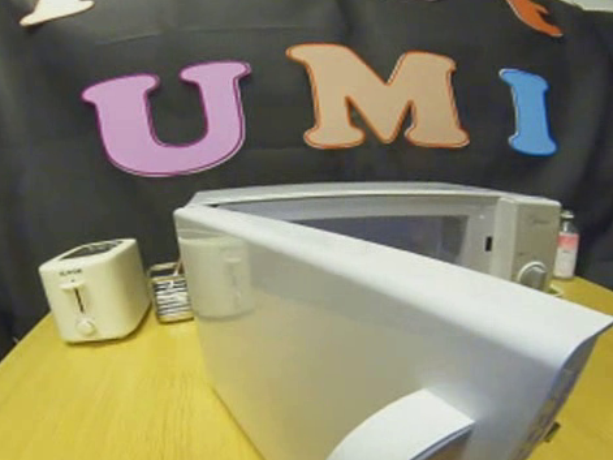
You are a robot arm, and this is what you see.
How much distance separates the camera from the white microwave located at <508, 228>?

Approximately 42.5 centimeters

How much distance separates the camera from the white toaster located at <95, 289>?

Approximately 51.8 centimeters

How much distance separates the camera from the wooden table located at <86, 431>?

Approximately 31.0 centimeters

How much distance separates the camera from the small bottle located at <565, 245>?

Approximately 75.9 centimeters

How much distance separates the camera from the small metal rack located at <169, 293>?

Approximately 62.2 centimeters

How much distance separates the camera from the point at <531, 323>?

Approximately 9.7 centimeters

